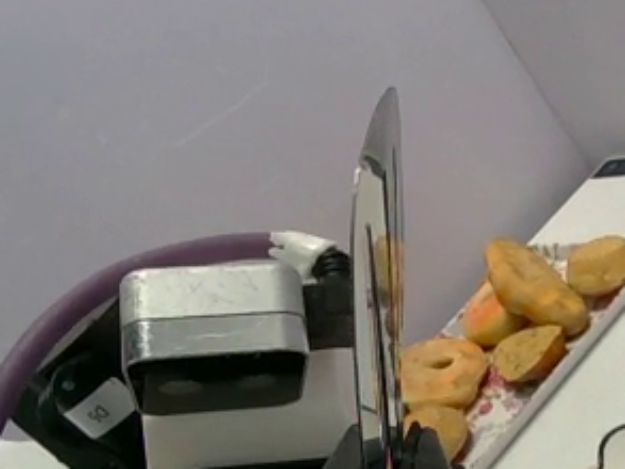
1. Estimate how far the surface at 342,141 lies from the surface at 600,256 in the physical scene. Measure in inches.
about 12.2 inches
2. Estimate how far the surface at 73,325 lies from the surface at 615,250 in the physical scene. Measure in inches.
about 21.4 inches
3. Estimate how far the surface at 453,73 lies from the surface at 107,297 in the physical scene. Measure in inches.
about 28.8 inches
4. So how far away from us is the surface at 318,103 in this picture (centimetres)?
about 88.7 centimetres
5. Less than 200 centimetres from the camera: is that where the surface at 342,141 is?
yes
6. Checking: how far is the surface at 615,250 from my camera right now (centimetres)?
about 69.9 centimetres
